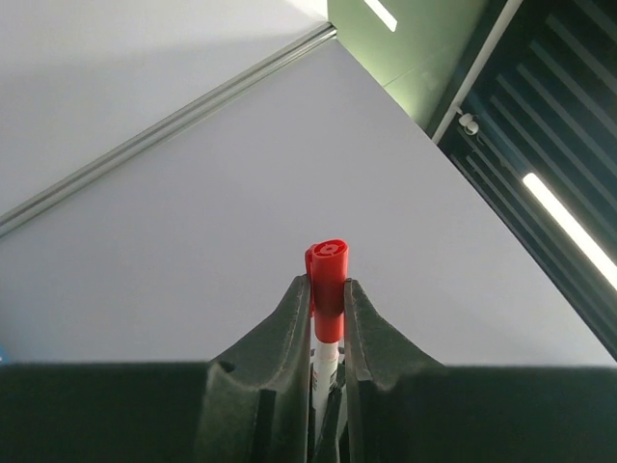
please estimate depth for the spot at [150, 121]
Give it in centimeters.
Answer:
90.5
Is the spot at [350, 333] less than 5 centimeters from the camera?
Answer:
no
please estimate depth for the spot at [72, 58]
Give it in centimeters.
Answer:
68.2
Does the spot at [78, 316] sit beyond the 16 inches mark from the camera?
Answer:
yes
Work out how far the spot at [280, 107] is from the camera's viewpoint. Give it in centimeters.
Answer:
95.7
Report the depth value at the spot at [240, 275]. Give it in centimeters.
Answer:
86.0
